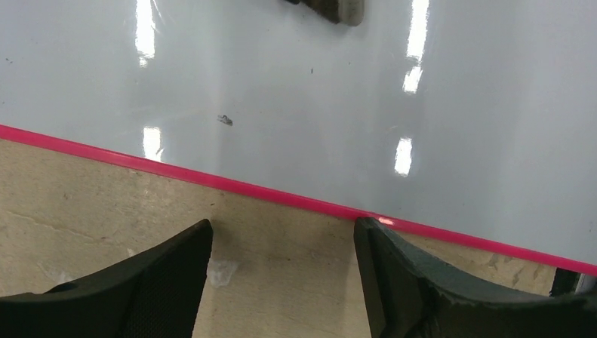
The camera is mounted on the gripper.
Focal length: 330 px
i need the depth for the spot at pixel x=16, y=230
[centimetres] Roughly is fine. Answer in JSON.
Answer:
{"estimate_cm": 15}
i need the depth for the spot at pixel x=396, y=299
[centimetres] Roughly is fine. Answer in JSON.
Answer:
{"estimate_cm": 10}
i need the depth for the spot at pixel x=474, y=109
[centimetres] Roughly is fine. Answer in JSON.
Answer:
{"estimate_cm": 14}
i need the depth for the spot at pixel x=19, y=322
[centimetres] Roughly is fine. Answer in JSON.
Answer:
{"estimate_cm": 5}
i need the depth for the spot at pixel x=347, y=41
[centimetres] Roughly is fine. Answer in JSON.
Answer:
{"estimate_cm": 14}
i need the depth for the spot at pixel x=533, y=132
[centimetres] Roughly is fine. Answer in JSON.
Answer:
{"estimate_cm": 15}
